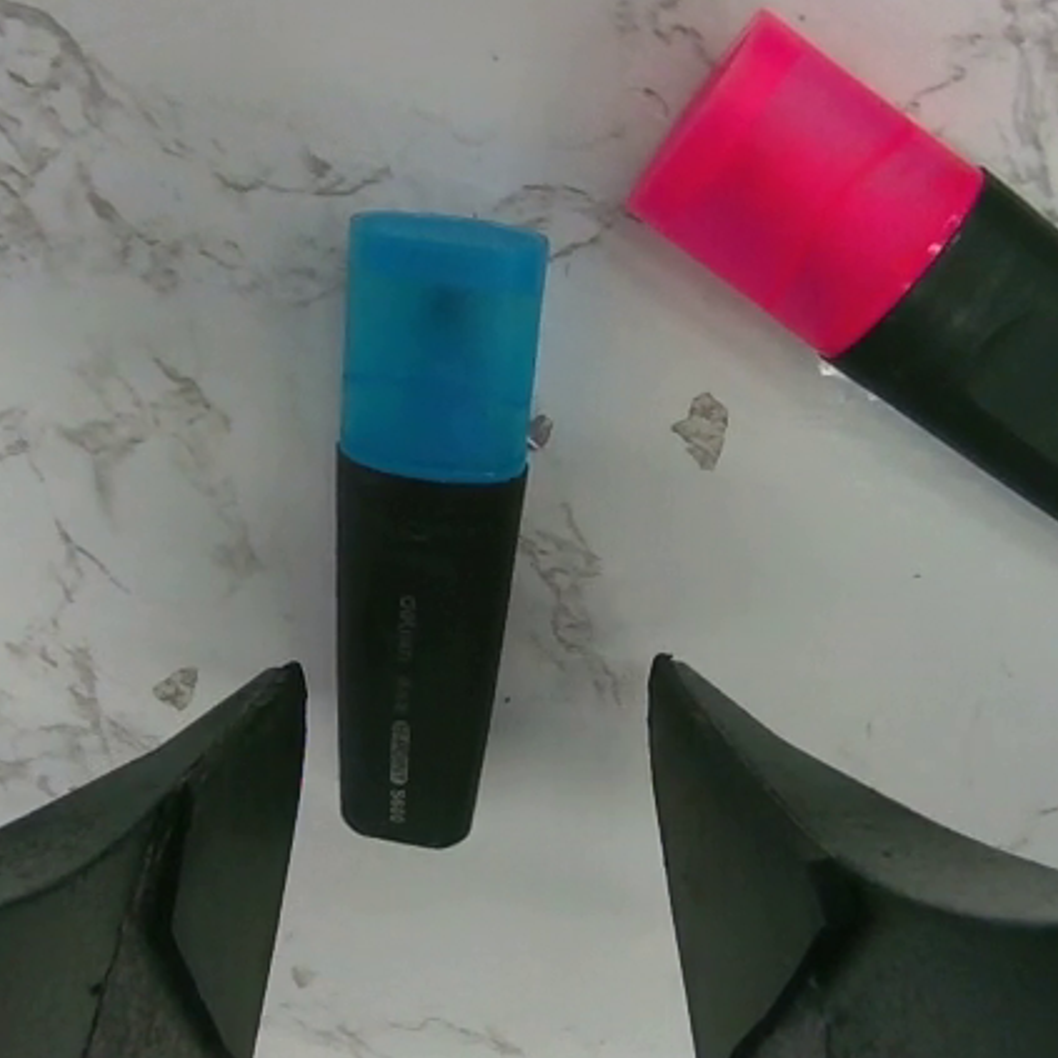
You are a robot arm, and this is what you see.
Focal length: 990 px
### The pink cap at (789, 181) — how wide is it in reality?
The span of the pink cap at (789, 181) from edge to edge is 0.033 m.

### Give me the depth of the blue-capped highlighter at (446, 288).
The distance from the camera to the blue-capped highlighter at (446, 288) comes out to 0.117 m.

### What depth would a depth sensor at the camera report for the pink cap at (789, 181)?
From where the picture was taken, the pink cap at (789, 181) is about 0.110 m away.

